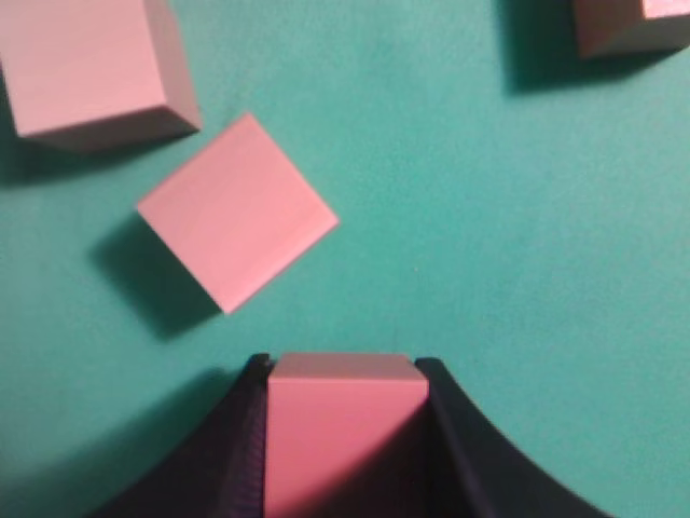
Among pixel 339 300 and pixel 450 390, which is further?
pixel 339 300

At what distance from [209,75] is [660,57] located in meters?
0.118

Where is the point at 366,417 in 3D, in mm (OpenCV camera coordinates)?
(3, 32, 96)

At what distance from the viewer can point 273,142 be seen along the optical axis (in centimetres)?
10.9

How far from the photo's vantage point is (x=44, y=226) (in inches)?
5.34

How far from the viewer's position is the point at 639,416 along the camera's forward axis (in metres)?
0.143

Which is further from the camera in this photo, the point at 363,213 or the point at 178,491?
the point at 363,213

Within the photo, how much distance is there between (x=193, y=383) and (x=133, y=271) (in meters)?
0.033

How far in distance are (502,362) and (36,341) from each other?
0.397 feet

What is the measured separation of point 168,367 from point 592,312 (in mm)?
112

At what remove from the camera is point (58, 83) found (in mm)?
107

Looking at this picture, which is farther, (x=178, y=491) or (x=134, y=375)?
(x=134, y=375)

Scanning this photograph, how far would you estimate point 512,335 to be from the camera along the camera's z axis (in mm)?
141

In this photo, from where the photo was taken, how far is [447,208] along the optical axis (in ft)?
0.458

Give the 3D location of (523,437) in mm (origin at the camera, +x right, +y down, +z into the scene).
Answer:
(47, 53, 142)

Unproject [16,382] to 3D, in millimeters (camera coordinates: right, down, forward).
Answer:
(-85, 37, 136)

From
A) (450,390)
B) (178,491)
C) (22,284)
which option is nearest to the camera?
(178,491)

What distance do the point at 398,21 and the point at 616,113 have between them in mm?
62

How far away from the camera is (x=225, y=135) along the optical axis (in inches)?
4.27

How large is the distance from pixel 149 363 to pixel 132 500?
0.075 meters

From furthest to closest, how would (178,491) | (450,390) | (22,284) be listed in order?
(22,284), (450,390), (178,491)

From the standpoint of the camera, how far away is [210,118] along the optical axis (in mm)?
137

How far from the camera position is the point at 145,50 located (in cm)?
10.7
